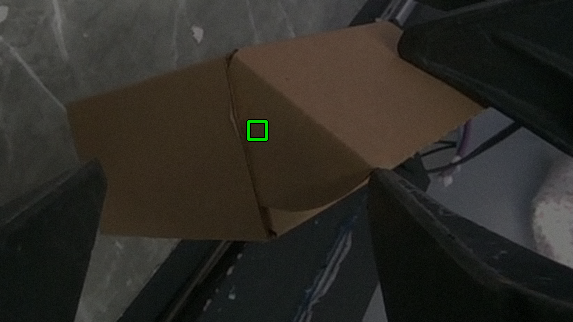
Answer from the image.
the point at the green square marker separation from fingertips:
2.0 cm.
